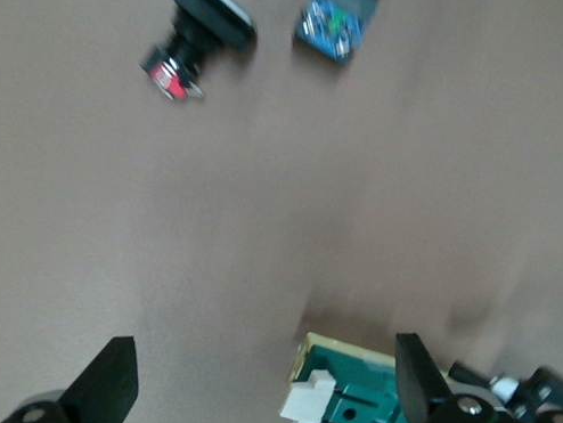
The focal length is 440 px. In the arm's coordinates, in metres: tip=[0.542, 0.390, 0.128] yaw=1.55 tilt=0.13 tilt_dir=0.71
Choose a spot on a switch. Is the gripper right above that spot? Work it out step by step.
Switch: pixel (356, 407)
Where the gripper would land: (259, 231)
Gap right in the picture ≈ 0.056 m
Gap up in the picture ≈ -0.103 m
Picture right, in the arm's axes = (cos(yaw), sin(yaw)) = (cos(1.55), sin(1.55)) = (0.021, 1.000)
Picture up, in the arm's axes = (-sin(yaw), cos(yaw)) = (-1.000, 0.021)
Move = gap right × picture right + gap up × picture up = 0.056 × (0.021, 1.000) + (-0.103) × (-1.000, 0.021) = (0.104, 0.054) m
Target = tip + move = (0.542, 0.390) + (0.104, 0.054) = (0.646, 0.444) m
Length of the move = √(0.104² + 0.054²) = 0.117 m
Lined up (within 0.02 m)? 0.117 ≥ 0.02, so no
